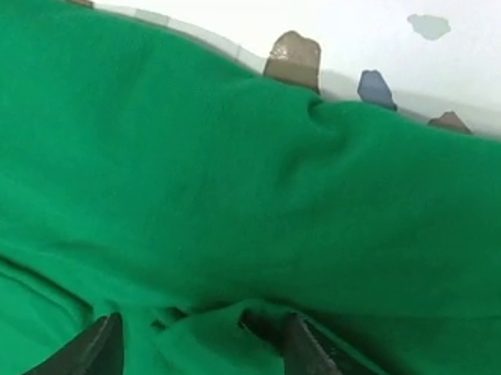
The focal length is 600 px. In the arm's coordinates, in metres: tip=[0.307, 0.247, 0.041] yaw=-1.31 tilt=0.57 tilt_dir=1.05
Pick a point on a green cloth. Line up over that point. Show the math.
Green cloth: pixel (165, 159)
Where the gripper would land: (241, 281)
Offset right in the picture ~ -0.023 m
Offset up in the picture ~ 0.033 m
Picture right, in the arm's axes = (cos(yaw), sin(yaw)) = (cos(-1.31), sin(-1.31)) = (0.258, -0.966)
Picture up, in the arm's axes = (-sin(yaw), cos(yaw)) = (0.966, 0.258)
Move = offset right * picture right + offset up * picture up = -0.023 * (0.258, -0.966) + 0.033 * (0.966, 0.258) = (0.026, 0.031) m
Goal = tip + move = (0.307, 0.247) + (0.026, 0.031) = (0.333, 0.278) m
Distance to move = sqrt(0.026**2 + 0.031**2) = 0.040 m
Already lined up (within 0.02 m)? 0.040 >= 0.02, so no
